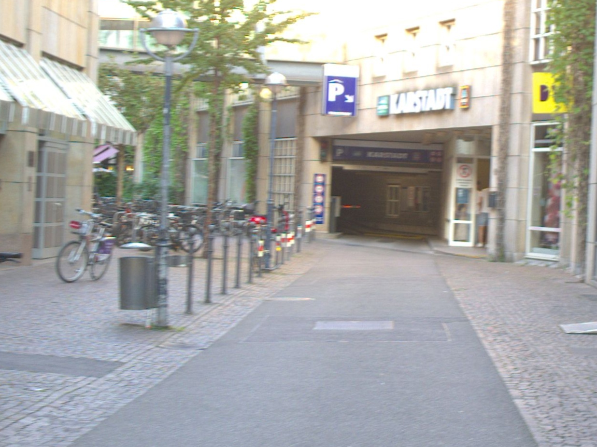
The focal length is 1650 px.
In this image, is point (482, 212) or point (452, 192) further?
point (452, 192)

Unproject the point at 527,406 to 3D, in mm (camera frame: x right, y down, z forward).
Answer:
(1679, 1334, 12172)

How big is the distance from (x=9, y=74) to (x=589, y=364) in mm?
11975

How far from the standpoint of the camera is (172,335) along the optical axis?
59.1 ft

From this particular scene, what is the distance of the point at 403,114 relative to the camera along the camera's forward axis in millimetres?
46569

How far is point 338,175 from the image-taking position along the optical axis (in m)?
53.4

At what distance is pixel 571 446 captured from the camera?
33.9ft

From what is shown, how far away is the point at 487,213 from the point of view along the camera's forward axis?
45.5 meters

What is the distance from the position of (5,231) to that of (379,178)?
34.8 m

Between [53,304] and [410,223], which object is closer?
[53,304]

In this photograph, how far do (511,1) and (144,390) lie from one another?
2834cm

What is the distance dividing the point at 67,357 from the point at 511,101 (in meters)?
26.0

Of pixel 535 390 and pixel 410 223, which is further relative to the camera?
pixel 410 223

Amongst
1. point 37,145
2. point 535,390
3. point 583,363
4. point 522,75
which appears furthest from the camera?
point 522,75

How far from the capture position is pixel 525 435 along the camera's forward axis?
1069 centimetres

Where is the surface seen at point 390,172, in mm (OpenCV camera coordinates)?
(3026, -1662, 54275)

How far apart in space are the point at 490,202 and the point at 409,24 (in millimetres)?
5493

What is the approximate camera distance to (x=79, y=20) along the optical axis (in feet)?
105

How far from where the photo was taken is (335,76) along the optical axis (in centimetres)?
5026

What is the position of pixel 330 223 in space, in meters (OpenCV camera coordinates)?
(0.95, 0.02, 50.16)

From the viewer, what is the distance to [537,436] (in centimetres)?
1077

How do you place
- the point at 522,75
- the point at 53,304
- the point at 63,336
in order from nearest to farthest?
1. the point at 63,336
2. the point at 53,304
3. the point at 522,75

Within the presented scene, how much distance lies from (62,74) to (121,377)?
60.3 feet
